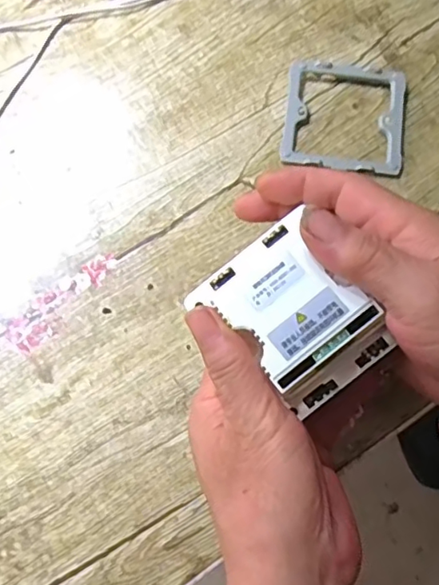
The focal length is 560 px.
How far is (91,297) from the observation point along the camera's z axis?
36.2 centimetres

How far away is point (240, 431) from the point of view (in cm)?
25.3

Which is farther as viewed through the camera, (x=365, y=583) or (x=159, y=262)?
(x=365, y=583)

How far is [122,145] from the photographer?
1.298ft

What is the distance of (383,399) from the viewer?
347 mm

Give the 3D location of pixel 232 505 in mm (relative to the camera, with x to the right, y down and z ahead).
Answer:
(6, 94, 248)

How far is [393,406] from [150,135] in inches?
9.73

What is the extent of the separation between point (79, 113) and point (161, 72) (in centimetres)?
6.9

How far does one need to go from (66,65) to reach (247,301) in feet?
0.873

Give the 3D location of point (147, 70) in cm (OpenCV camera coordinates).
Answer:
(-5.5, -16.8, 41.4)

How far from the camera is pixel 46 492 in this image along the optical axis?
328 millimetres

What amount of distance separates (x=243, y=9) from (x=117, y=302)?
0.255 metres

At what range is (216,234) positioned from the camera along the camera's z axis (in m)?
0.375

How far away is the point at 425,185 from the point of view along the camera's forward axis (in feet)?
1.275

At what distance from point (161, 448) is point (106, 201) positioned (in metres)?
0.169

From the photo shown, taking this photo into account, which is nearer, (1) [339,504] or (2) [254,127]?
(1) [339,504]

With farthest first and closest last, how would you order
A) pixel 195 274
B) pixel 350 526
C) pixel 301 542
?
pixel 195 274, pixel 350 526, pixel 301 542

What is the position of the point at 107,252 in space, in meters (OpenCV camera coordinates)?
(-0.075, -0.027, 0.371)

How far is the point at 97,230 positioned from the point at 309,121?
17.2cm

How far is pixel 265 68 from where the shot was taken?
1.362 feet

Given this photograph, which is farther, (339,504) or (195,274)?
(195,274)

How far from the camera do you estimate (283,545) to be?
0.235 metres

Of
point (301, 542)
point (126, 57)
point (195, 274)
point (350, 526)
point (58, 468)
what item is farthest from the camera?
point (126, 57)
